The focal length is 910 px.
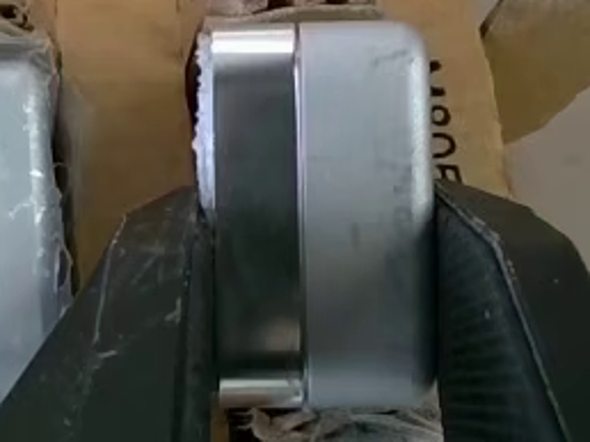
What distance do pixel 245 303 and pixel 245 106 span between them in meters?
0.02

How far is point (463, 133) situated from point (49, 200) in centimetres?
5.4

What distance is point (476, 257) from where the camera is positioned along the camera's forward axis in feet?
0.26

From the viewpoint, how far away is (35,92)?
0.10 meters

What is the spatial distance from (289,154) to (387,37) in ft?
0.05

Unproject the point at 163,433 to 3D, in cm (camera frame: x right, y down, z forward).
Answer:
(-0.9, 1.4, 6.2)

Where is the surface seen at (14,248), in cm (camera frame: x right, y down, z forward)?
(-2.9, 0.3, 9.2)

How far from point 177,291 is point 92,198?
36 millimetres

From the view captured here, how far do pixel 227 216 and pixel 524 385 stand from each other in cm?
3.4

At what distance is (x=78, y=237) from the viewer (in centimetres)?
10.5

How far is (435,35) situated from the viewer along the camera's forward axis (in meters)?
0.12

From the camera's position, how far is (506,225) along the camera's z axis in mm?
81

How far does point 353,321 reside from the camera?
8.9 centimetres

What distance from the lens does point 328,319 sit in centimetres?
8.9

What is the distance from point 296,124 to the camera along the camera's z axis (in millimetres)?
87

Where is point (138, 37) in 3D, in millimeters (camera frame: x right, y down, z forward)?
(-21, -24, 116)

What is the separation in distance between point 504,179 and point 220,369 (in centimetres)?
4.2

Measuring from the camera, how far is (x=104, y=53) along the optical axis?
114 mm
